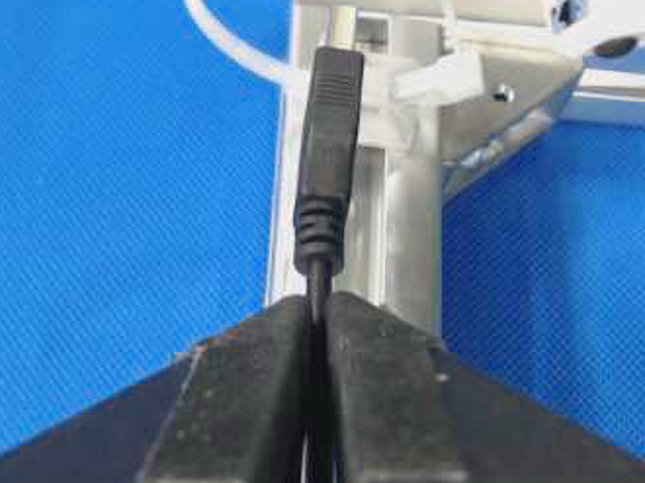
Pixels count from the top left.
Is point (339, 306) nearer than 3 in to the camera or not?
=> nope
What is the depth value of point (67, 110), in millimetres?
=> Looks like 260 mm.
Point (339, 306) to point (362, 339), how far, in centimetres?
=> Roughly 1.4 cm.
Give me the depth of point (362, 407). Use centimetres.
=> 10.6 cm from the camera.
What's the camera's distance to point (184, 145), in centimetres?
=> 25.9 cm.
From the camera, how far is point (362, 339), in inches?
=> It's 5.2 in away.
